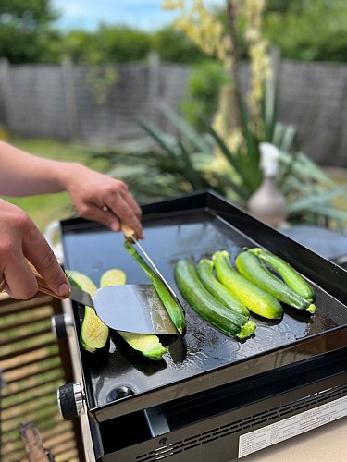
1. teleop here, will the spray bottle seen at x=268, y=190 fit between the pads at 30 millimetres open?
no
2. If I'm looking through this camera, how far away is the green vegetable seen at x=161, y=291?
about 1057 millimetres
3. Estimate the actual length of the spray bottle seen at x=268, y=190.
about 219 millimetres
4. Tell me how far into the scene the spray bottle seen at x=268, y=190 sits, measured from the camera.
about 1742 millimetres
